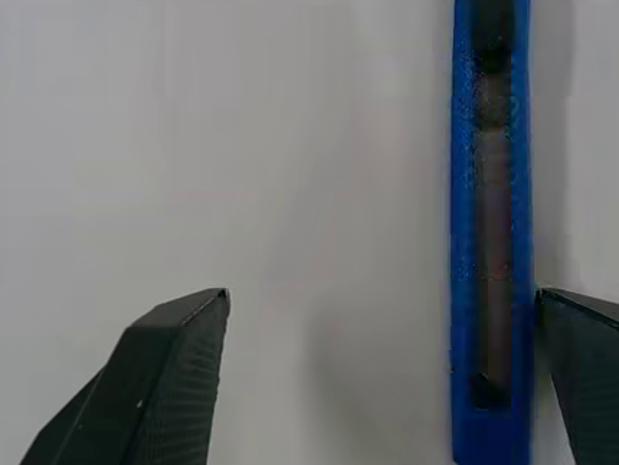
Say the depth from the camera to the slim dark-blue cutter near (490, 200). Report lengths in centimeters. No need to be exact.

10 centimeters.

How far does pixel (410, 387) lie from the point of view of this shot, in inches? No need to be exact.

4 inches.

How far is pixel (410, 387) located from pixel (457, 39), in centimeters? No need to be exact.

7 centimeters.

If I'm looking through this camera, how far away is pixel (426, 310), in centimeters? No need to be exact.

11 centimeters.

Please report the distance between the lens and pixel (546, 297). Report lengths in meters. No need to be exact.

0.10 meters.

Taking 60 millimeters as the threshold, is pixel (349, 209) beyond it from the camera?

Yes.

